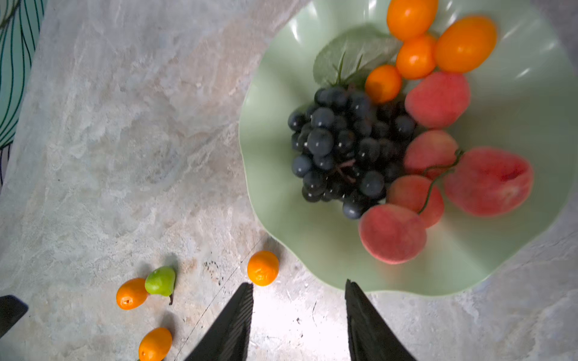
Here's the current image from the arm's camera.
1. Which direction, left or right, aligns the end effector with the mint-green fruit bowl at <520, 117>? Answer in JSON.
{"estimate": "right"}
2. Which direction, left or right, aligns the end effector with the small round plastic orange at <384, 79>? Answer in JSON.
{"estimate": "right"}
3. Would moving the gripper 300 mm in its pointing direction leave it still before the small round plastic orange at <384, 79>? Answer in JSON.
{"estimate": false}
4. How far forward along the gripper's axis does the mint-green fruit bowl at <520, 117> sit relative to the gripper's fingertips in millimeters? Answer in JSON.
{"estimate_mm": 74}
